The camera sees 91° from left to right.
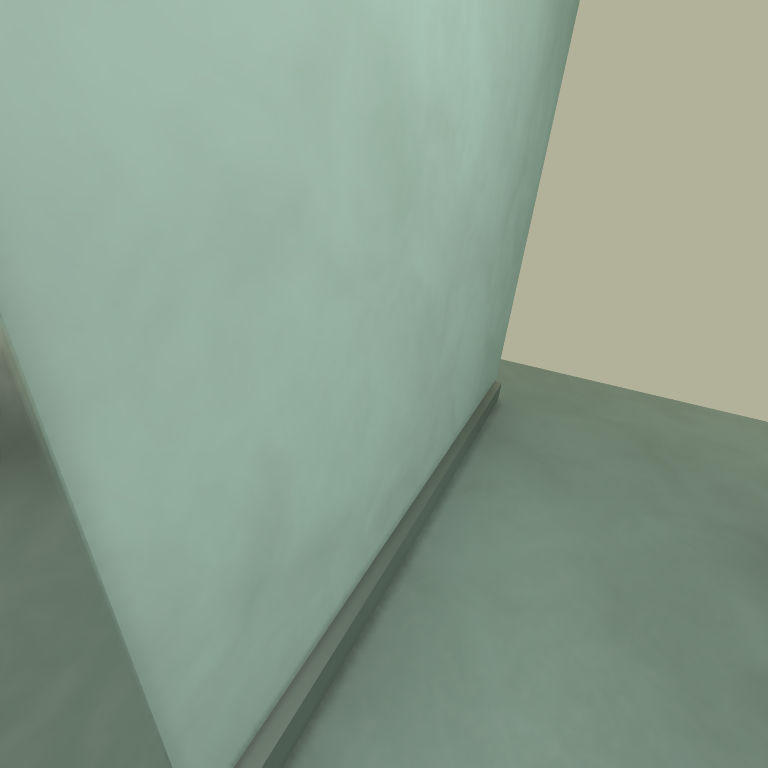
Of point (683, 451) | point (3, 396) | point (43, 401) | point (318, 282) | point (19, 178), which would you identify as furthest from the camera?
point (683, 451)

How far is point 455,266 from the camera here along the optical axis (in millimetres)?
1217

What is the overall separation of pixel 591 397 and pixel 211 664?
2.925 m

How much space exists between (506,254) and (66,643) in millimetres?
1991

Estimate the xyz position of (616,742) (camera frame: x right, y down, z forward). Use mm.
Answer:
(606, 935, 987)

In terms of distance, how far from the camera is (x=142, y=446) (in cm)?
41.6

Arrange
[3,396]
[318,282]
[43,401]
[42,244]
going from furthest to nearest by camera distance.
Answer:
1. [318,282]
2. [43,401]
3. [42,244]
4. [3,396]

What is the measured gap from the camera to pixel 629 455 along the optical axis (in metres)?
2.194

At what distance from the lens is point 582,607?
132.1 cm

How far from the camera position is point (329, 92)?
525 mm

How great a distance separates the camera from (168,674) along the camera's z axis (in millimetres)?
546

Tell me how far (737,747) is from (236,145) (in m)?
1.737

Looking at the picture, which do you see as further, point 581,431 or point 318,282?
point 581,431

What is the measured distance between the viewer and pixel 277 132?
465mm

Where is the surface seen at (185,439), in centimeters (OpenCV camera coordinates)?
(-24.3, 6.8, 46.4)

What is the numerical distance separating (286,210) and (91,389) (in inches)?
12.60

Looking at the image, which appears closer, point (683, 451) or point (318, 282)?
point (318, 282)

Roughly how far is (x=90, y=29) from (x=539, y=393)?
2948 millimetres

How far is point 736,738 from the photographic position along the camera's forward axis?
39.89 inches

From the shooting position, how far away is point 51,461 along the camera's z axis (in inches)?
9.25

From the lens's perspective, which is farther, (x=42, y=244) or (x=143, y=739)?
(x=143, y=739)

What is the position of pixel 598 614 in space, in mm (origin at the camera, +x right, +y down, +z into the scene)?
(737, 792, 1302)

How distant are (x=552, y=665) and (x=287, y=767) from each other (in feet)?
2.560
